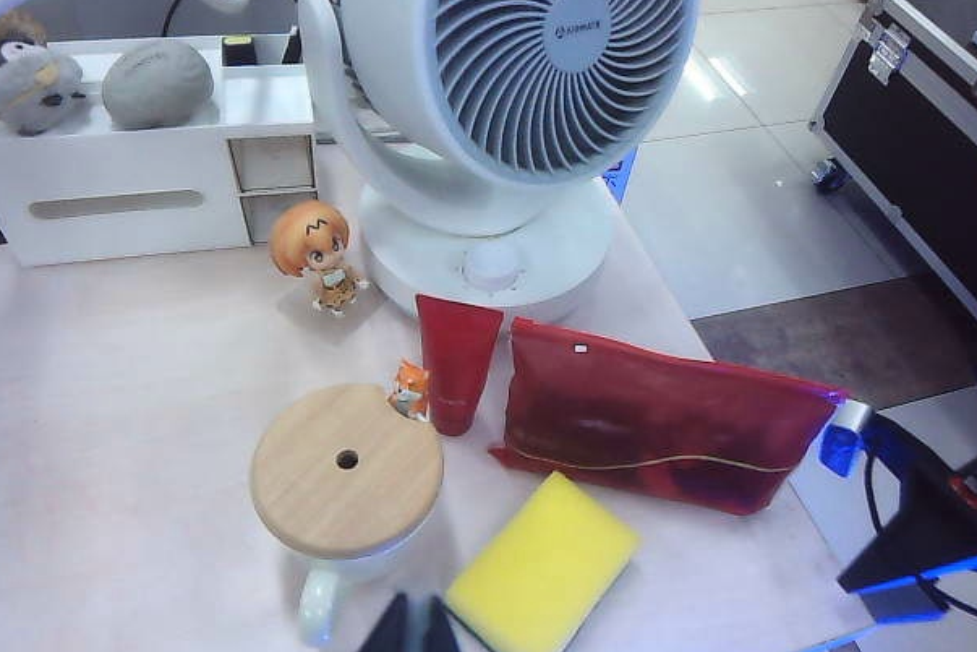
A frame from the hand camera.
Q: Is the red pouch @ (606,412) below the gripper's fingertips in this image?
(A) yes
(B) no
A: (B) no
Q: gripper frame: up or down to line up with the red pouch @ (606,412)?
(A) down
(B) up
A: (A) down
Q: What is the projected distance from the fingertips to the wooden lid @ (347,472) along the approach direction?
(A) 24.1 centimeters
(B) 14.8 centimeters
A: (A) 24.1 centimeters
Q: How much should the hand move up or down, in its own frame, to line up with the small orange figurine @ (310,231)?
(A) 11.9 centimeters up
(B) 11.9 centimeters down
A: (B) 11.9 centimeters down
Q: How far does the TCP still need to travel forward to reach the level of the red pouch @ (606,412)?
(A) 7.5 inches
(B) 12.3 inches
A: (B) 12.3 inches
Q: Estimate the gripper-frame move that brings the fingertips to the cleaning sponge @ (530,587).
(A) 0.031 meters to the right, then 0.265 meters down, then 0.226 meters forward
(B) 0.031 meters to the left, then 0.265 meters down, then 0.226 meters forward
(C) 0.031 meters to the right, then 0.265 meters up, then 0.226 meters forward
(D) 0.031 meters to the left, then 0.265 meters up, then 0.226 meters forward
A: (A) 0.031 meters to the right, then 0.265 meters down, then 0.226 meters forward
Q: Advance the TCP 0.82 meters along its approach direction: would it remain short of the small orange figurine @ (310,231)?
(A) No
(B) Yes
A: (A) No
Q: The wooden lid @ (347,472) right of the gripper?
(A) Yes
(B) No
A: (B) No
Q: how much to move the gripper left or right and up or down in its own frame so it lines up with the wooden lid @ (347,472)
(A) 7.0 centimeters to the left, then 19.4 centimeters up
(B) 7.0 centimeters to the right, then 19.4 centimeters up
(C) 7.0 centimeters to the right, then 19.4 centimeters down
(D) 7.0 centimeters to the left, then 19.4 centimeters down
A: (D) 7.0 centimeters to the left, then 19.4 centimeters down
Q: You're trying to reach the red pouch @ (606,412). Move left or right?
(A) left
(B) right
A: (B) right
